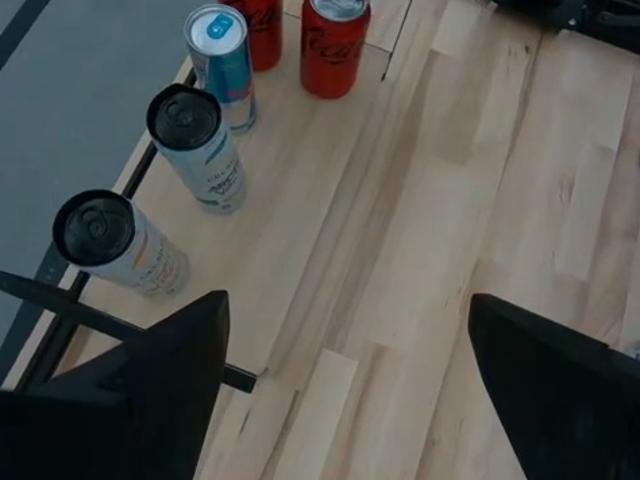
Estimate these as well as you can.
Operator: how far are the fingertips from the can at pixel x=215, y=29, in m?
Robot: 0.338 metres in a straight line.
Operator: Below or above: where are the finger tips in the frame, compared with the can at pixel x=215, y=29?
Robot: The finger tips appear below the can at pixel x=215, y=29 in the frame.
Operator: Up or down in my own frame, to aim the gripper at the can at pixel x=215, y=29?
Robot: You'd move up.
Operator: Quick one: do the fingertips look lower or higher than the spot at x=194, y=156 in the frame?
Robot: The fingertips are lower in the frame.
